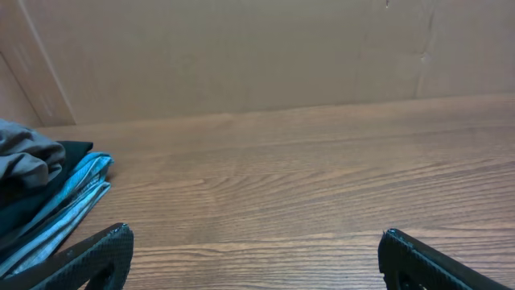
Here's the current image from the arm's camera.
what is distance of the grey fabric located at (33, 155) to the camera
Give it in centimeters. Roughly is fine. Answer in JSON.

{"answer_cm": 28}

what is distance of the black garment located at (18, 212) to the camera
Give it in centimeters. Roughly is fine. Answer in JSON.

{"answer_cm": 26}

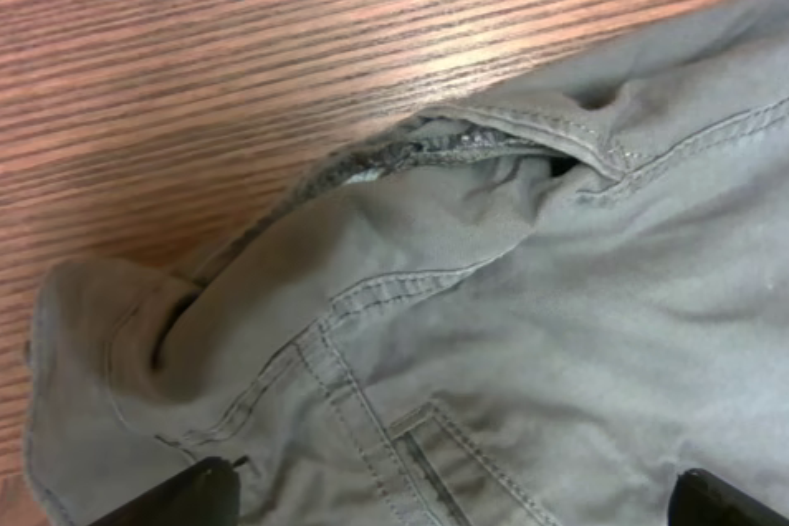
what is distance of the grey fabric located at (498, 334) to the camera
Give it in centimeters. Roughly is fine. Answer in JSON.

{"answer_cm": 19}

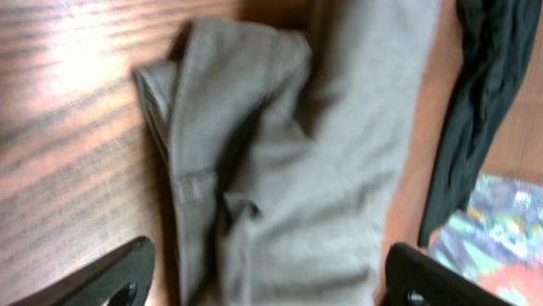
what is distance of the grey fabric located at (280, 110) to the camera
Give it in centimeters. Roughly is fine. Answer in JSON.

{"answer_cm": 13}

